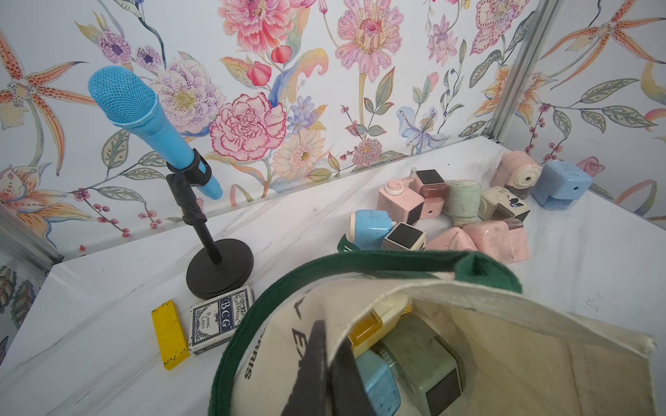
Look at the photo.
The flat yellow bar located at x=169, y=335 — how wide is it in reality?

3.7 centimetres.

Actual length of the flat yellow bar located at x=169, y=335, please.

9.0 centimetres.

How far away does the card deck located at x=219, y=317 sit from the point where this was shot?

33.9 centimetres.

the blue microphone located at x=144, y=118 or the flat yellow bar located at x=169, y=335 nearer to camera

The blue microphone.

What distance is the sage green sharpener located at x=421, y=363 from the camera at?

23.9 centimetres.

